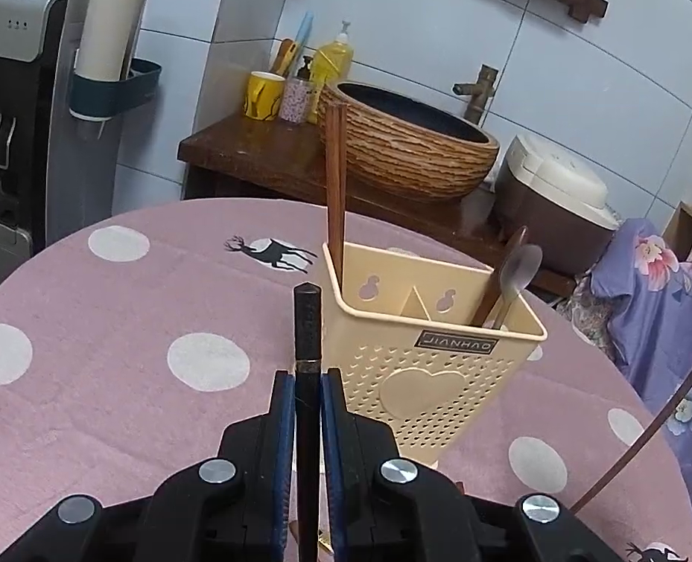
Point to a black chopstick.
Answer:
(307, 334)

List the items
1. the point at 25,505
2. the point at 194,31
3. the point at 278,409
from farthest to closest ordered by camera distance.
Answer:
the point at 194,31
the point at 25,505
the point at 278,409

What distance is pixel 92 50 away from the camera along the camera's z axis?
54.2cm

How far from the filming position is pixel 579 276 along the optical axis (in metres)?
0.81

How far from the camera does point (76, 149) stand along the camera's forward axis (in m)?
0.69

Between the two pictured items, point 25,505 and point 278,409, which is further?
point 25,505

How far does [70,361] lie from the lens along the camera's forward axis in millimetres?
313

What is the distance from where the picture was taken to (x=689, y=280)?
0.79m

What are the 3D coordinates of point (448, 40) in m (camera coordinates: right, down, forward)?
(0.272, -0.605, 1.026)

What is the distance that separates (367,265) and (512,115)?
3.315 feet

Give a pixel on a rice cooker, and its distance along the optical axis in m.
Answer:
[552,200], 0.713 m

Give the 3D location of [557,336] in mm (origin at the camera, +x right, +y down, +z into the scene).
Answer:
(305, 80, 605)

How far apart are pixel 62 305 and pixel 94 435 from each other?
147mm

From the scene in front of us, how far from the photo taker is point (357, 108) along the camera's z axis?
763 mm

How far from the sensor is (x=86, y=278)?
39.6 centimetres

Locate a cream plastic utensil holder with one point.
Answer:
(429, 356)

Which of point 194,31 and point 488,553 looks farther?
point 194,31

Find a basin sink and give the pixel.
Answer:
(418, 139)

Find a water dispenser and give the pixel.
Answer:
(8, 125)

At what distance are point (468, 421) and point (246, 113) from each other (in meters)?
0.91

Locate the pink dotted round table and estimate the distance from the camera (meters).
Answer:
[97,362], 0.323 meters

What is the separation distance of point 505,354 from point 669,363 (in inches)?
32.03

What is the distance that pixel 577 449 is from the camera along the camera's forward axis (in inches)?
16.47
